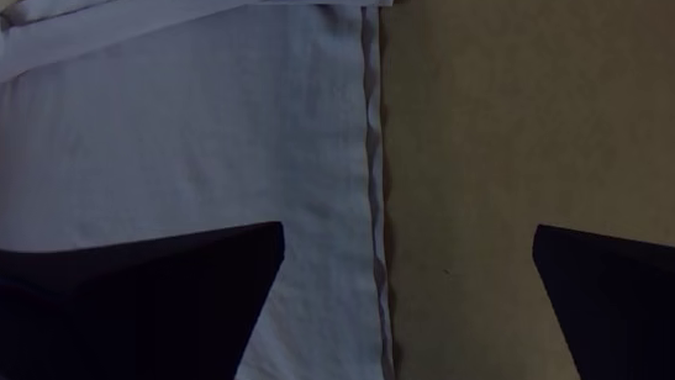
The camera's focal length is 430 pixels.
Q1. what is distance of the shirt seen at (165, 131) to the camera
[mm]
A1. approximately 301 mm

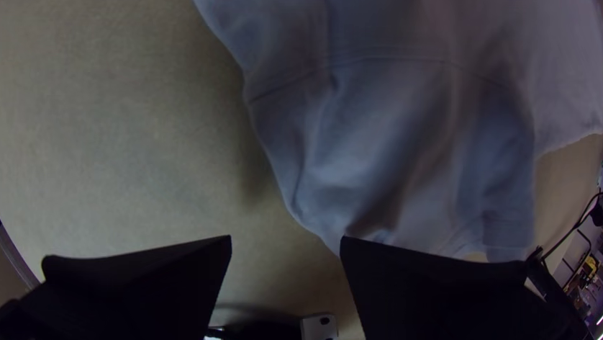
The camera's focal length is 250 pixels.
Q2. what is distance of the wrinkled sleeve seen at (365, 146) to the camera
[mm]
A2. approximately 114 mm

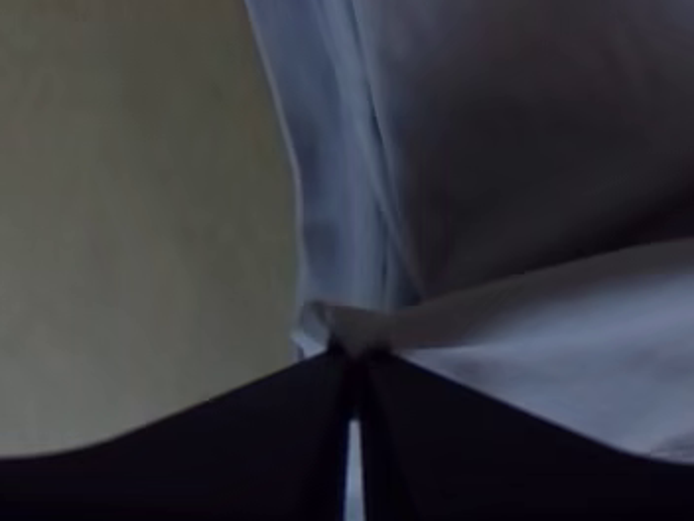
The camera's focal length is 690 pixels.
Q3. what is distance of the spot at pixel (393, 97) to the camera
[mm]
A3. approximately 177 mm

